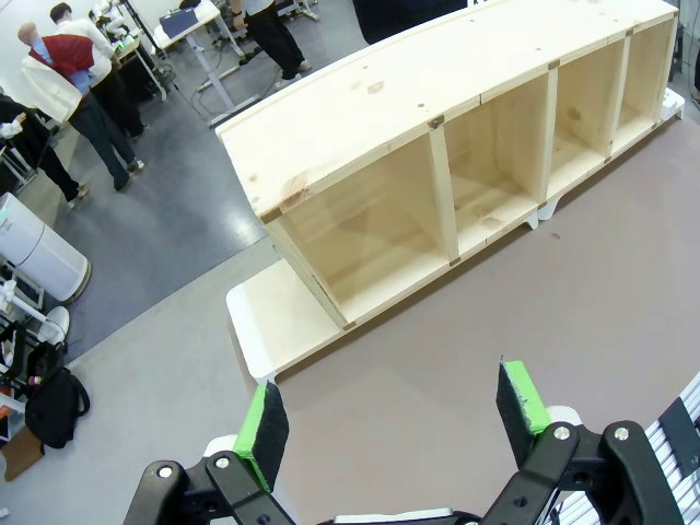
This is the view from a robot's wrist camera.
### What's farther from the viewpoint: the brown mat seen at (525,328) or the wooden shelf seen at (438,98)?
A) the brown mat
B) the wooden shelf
A

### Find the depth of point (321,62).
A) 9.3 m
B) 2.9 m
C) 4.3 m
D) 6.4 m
B

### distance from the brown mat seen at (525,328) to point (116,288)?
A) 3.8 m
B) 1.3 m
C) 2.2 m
C

